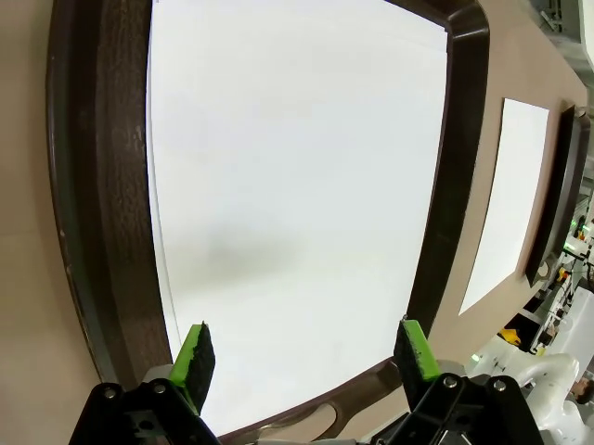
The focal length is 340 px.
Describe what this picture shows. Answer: A gripper with black and green fingers is over a dark brown tray lined with white, on a tan surface, with another white sheet and a dark tray off to the right.
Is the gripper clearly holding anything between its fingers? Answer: No, the fingers are apart and nothing is clearly held between them.
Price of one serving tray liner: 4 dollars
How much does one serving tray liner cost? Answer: 4 dollars
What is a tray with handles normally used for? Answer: It is normally used for carrying or holding items such as food and dishes.
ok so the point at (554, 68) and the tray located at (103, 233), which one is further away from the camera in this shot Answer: The point at (554, 68)
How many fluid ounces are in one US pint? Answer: 16 fluid ounces
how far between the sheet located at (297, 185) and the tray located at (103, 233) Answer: About 10.8 centimetres
